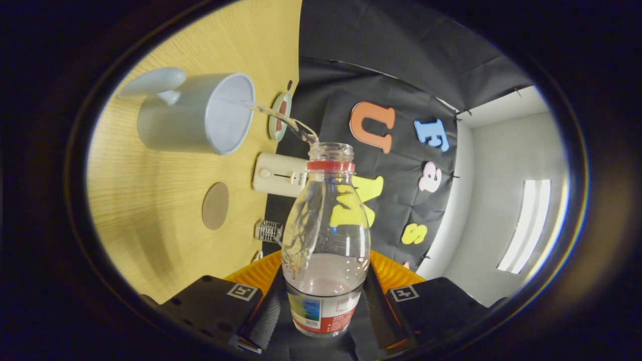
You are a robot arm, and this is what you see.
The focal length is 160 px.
Is the point at column 234, row 188 out past 55 centimeters from the camera?
nope
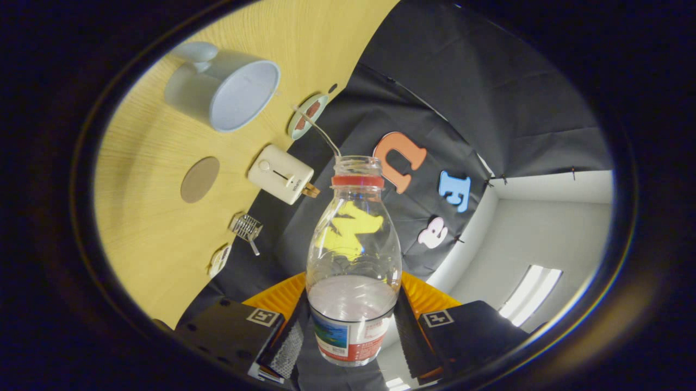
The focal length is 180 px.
Is the point at column 455, row 268 out past 110 centimeters from the camera?
yep
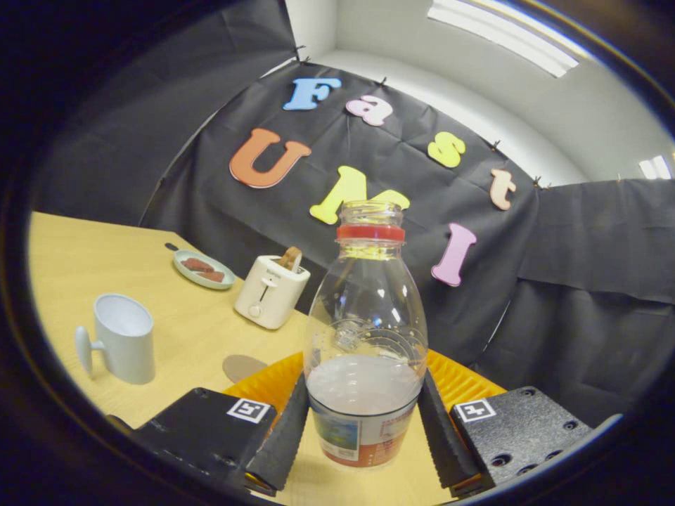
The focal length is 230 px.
Is the point at column 241, row 391 out past 20 centimeters from the camera?
nope
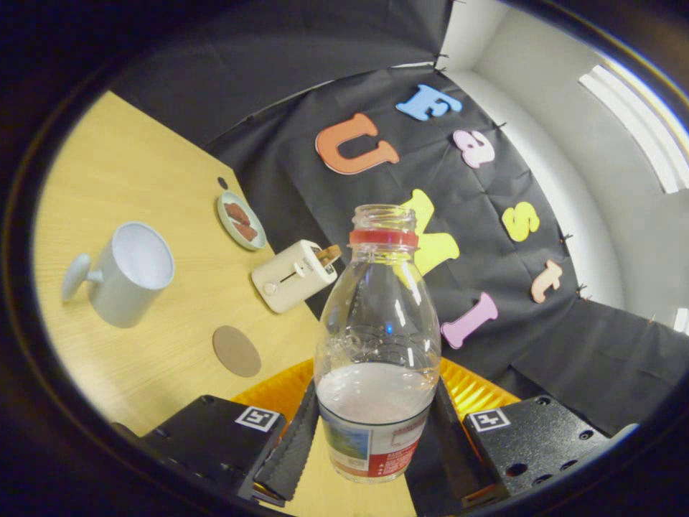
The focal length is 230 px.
Is the point at column 405, row 161 out past 120 centimeters from the camera?
nope
